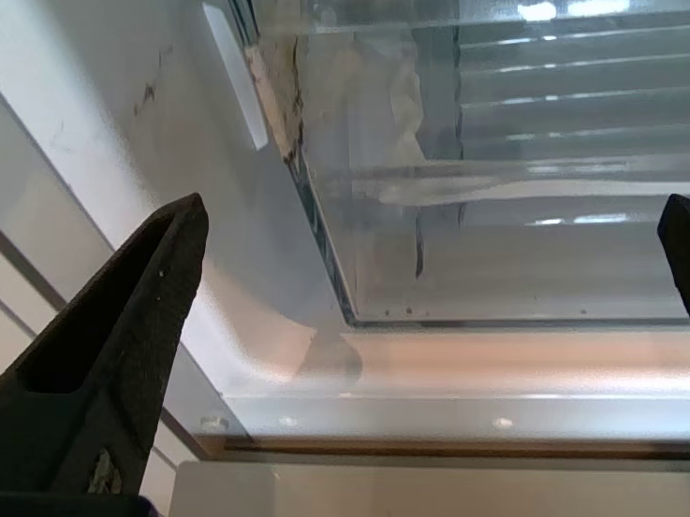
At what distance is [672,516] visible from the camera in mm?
225

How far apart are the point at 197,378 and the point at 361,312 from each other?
0.071m

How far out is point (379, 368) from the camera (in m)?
0.234

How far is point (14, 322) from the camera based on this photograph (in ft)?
0.859

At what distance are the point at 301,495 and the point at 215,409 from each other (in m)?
0.051

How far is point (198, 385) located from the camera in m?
0.251

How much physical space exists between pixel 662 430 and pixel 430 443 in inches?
3.67

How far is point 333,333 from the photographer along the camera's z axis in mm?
237

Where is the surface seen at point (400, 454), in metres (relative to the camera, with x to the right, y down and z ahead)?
(0.024, 0.083, 0.262)

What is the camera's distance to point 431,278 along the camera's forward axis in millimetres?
237

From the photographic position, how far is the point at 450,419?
0.249 m

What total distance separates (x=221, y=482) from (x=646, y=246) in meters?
0.197

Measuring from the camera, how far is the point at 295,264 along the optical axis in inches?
8.57

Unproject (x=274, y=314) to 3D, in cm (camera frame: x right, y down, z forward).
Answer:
(-2.6, 2.0, 22.7)

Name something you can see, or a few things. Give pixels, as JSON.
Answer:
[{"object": "fridge drawer", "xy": [629, 127]}]
